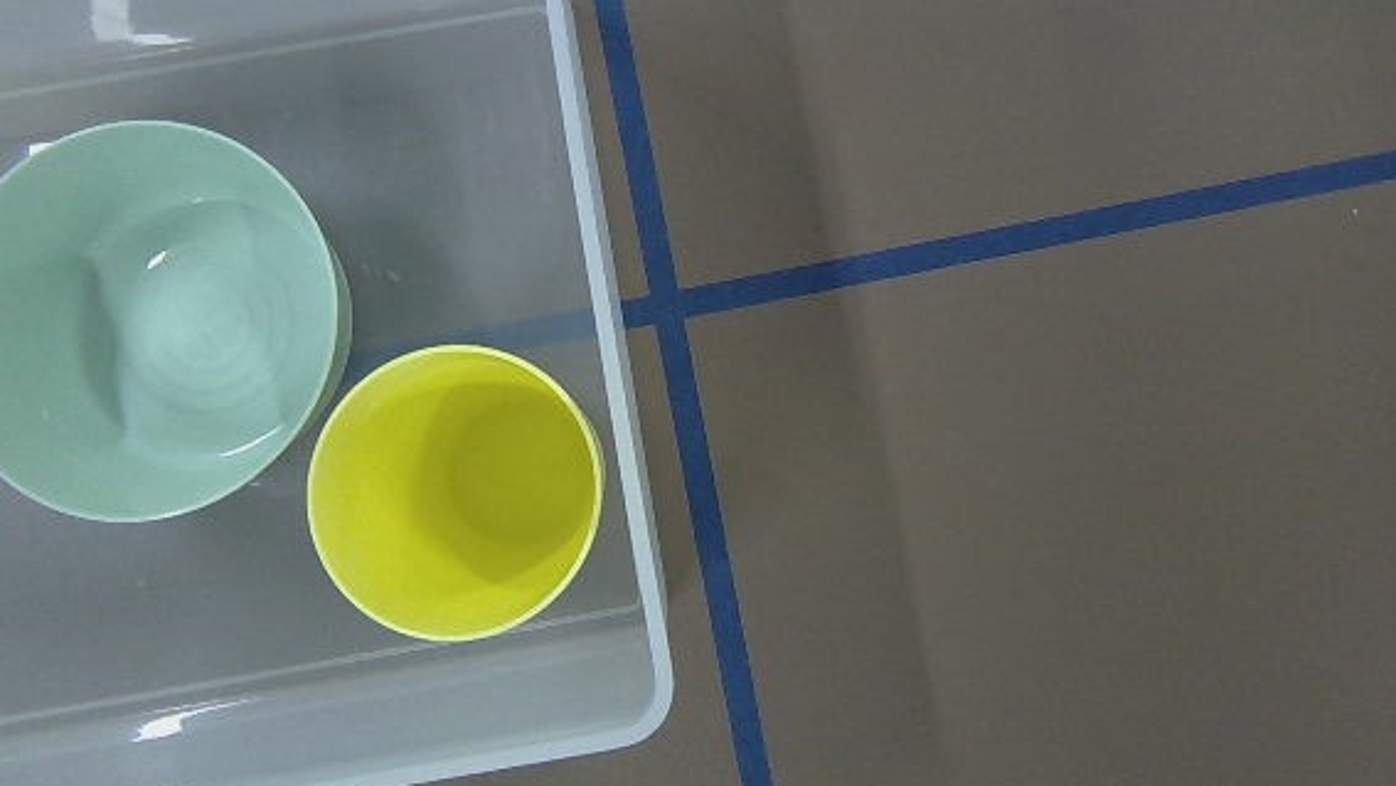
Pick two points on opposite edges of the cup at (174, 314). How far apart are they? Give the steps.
True span: about 12.4 cm
Endpoints: (174, 124), (174, 513)
Span in pixels = 513 - 124 = 389 px
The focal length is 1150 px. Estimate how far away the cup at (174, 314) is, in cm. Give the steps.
Depth = focal length * true span / span in pixels = 1150 * 12.4 / 389 = 36.7 cm
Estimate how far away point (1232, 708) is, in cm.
38.5
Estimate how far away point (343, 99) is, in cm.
39.4
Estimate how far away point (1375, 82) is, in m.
0.406
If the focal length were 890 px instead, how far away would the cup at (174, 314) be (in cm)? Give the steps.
Depth = focal length * true span / span in pixels = 890 * 12.4 / 389 = 28.4 cm
